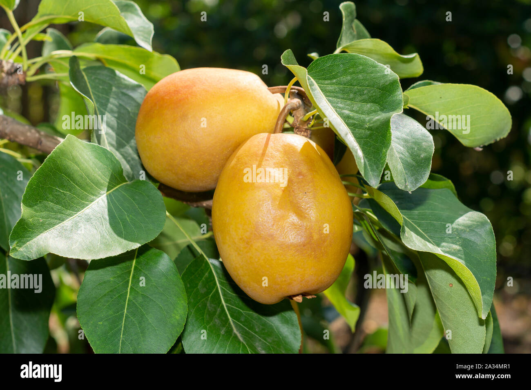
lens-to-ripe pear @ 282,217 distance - 26.0 cm
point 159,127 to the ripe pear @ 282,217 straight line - 7.5 cm
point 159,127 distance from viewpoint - 29.3 cm
